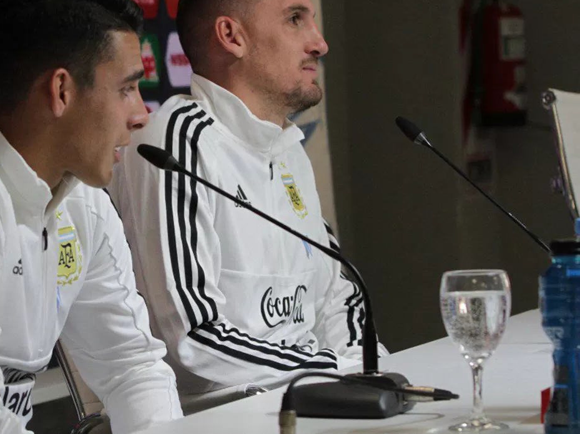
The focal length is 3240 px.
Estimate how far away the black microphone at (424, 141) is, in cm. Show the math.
Edge pixels: (397, 116), (546, 252)
True size parallel to the image plane ≈ 25.5 cm
Apparent size = √((546 - 397)² + (252 - 116)²) = 202 px
Distance = focal length × true size / apparent size = 3240 × 25.5 / 202 = 409.0 cm
